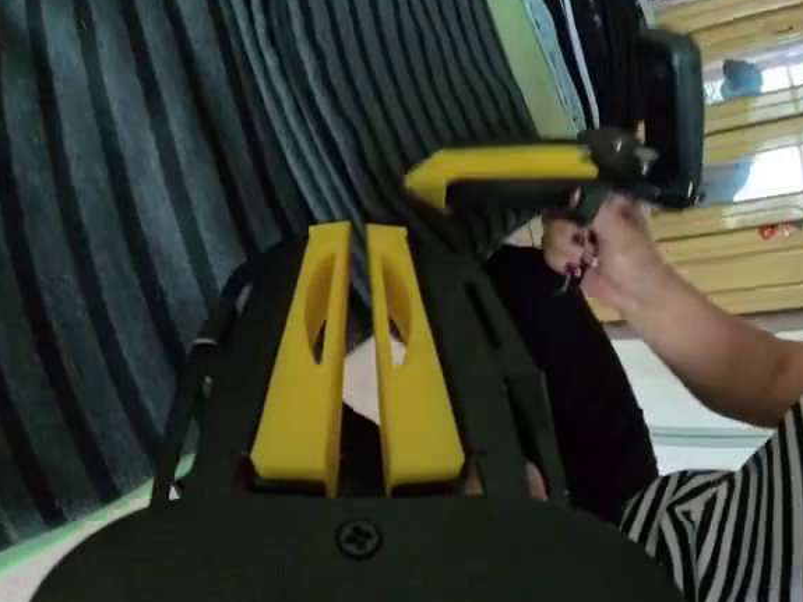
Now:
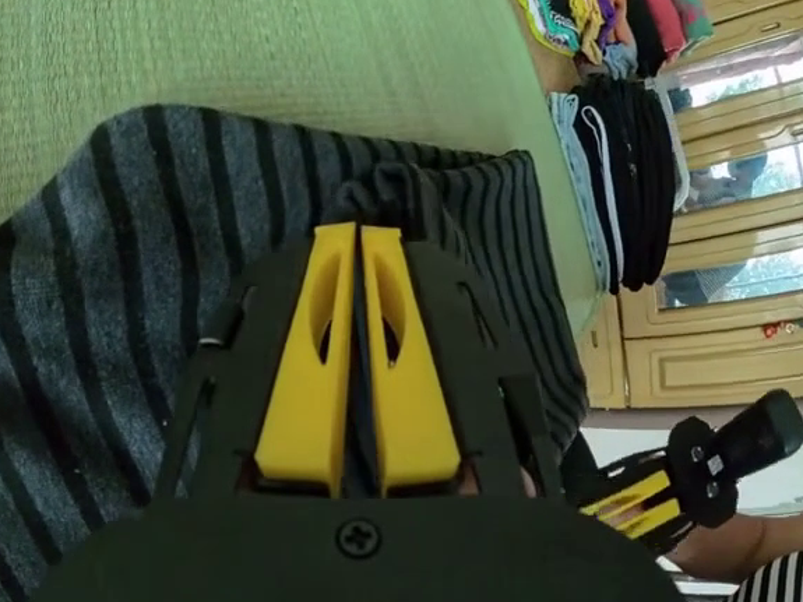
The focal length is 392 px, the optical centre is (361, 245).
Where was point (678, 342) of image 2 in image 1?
[674, 246]
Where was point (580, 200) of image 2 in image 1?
[547, 53]
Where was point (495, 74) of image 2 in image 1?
out of view
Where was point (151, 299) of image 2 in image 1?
out of view
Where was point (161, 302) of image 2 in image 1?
out of view
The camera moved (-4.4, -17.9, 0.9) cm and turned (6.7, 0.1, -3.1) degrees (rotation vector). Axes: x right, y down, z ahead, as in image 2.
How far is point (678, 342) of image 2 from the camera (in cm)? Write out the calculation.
In image 1: (674, 246)
Lens distortion: too large to triangulate
Estimated depth ≈ 130.7 cm
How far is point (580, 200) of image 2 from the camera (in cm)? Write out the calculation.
In image 1: (547, 53)
Lens distortion: too large to triangulate
Estimated depth ≈ 67.8 cm
